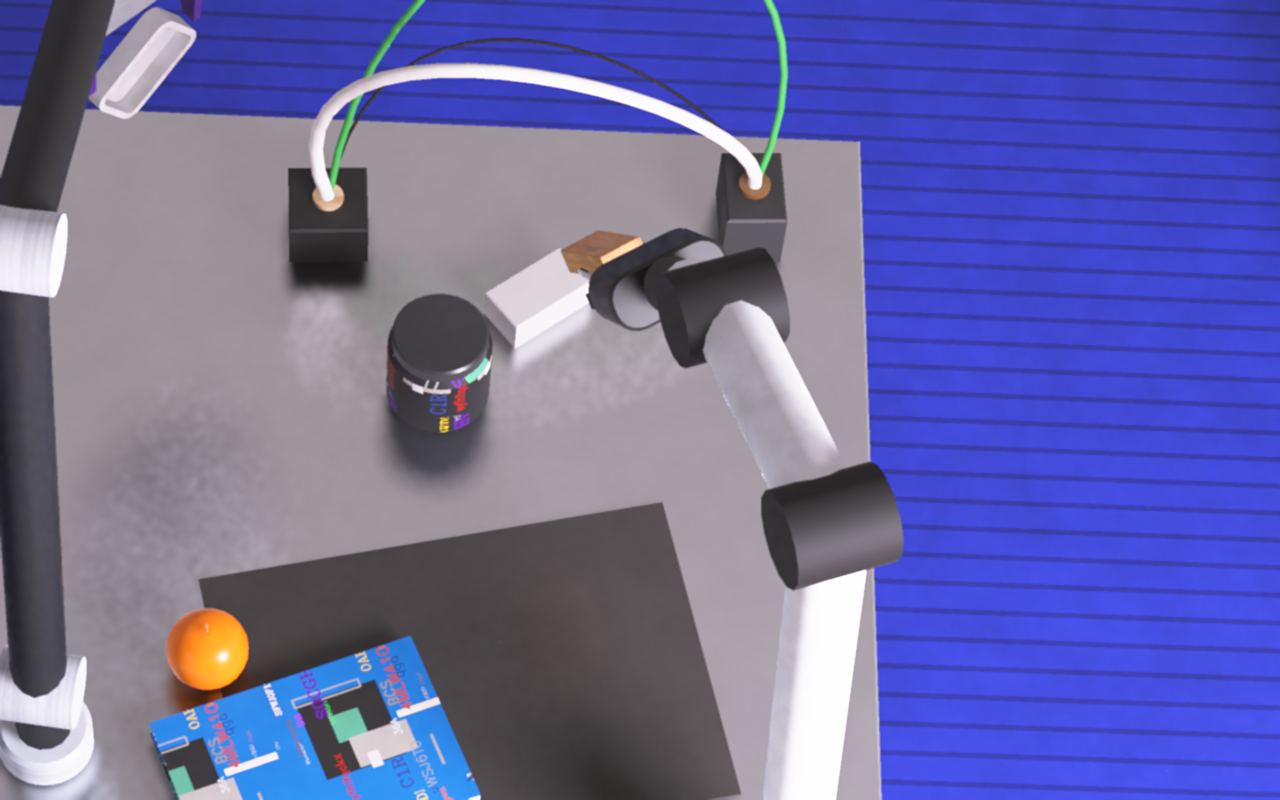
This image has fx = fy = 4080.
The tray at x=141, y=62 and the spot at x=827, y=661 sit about 83 cm from each other.
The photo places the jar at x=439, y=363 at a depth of 343 cm.
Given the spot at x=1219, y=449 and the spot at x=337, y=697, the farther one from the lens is the spot at x=1219, y=449.
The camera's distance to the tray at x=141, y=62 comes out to 333 cm.
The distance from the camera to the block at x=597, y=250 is 322 cm.
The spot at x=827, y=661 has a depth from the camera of 290 cm.
